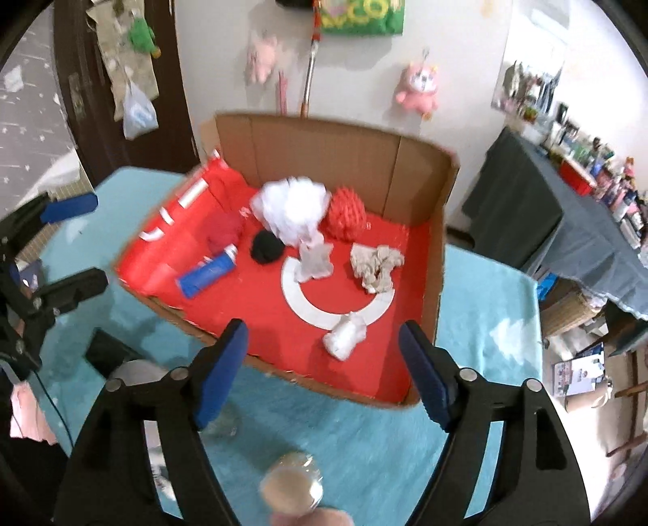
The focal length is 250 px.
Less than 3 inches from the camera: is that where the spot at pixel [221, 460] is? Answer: Nope.
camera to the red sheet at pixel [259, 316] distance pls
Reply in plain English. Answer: Roughly 10.5 inches.
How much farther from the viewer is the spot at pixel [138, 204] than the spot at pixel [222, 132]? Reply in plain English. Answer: I'd say 2.3 inches.
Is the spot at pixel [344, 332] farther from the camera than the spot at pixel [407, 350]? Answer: Yep.
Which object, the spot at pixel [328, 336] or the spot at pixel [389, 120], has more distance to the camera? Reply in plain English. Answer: The spot at pixel [389, 120] is further away.
